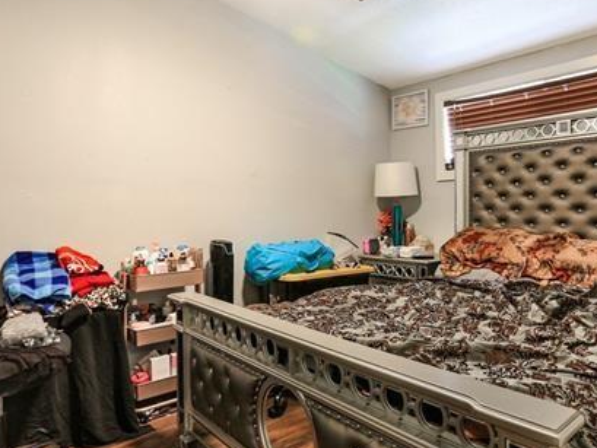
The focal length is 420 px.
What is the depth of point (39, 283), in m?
1.964
